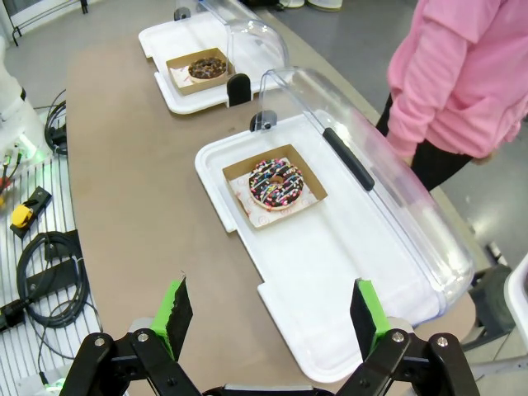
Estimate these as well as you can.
Looking at the cardboard box at 237,172, how wide is it? About 0.138 metres
Distance, the sprinkled chocolate donut at 209,68 to the cardboard box at 237,172? About 0.316 metres
Which of the sprinkled chocolate donut at 209,68 and the cardboard box at 237,172 is at the front, depth-wise? The cardboard box
